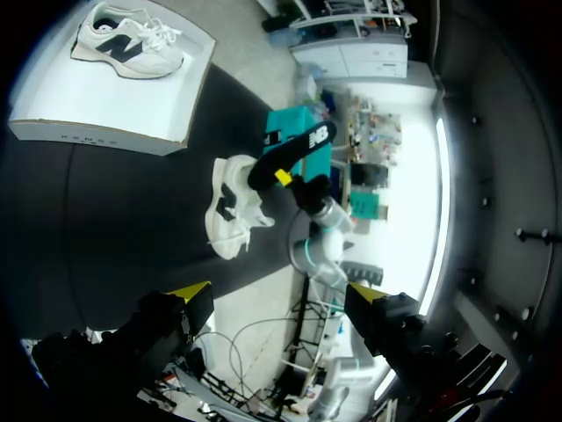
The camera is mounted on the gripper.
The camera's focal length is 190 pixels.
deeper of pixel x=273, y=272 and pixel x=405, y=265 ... pixel x=405, y=265
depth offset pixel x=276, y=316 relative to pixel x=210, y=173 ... 6.9 feet
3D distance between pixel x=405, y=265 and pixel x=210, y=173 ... 10.9 feet
